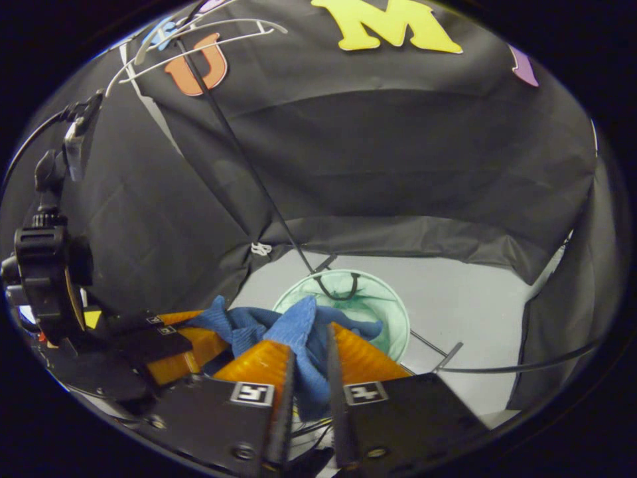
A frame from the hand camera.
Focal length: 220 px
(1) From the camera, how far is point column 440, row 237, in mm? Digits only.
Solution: 864
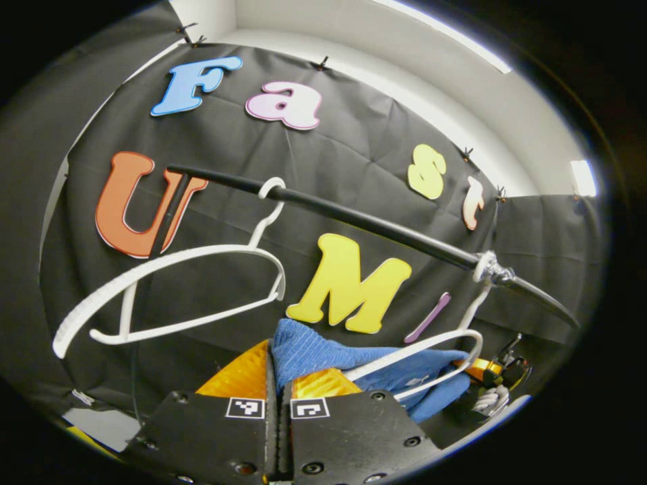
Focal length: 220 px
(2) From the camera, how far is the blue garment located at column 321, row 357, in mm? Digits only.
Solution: 108
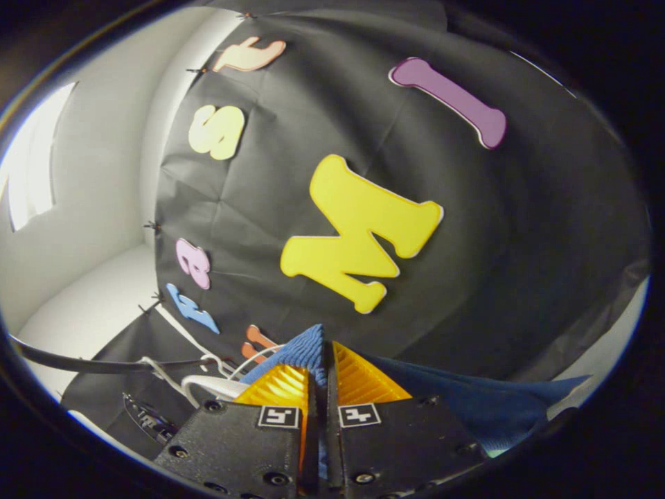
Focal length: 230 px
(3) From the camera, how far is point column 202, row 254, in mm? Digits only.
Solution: 732
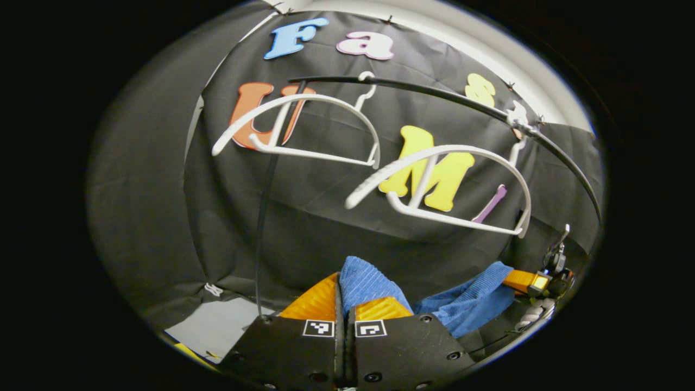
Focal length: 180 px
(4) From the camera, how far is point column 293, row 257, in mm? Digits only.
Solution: 625
